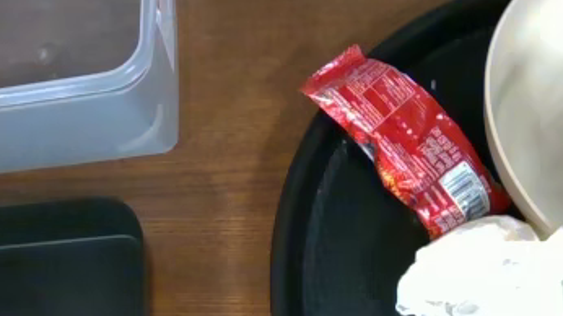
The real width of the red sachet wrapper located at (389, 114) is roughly 4.6 centimeters.
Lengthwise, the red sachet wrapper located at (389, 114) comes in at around 11.3 centimeters.
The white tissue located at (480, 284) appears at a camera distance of 24.7 centimeters.
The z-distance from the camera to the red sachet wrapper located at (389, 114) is 27.6 centimeters.
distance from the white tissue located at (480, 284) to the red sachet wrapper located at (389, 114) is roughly 9.7 centimeters
